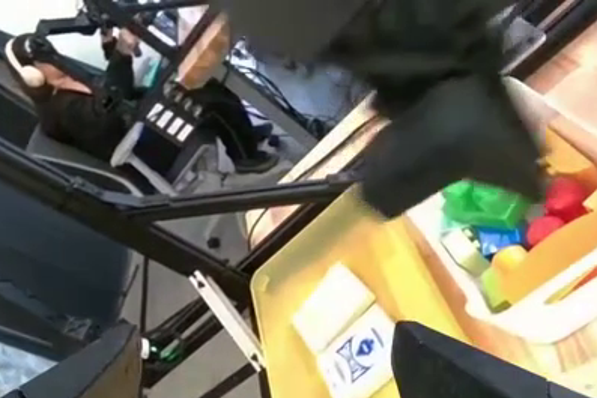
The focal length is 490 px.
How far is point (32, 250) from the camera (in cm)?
306.3
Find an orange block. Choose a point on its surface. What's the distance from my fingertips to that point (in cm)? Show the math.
Where the fingertips would meet: at (278, 350), depth ≈ 10.9 cm
Orange block: at (585, 233), depth ≈ 31.3 cm
Ahead = object depth − fingertip depth = 31.3 − 10.9 = 20.4 cm
Right of the fingertips ≈ 21.9 cm
Down from the fingertips ≈ -4.0 cm
Total distance = √(ahead² + right² + down²) = √(20.4² + 21.9² + (-4.0)²) = 30.2 cm
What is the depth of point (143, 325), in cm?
312.4
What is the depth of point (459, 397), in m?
0.081
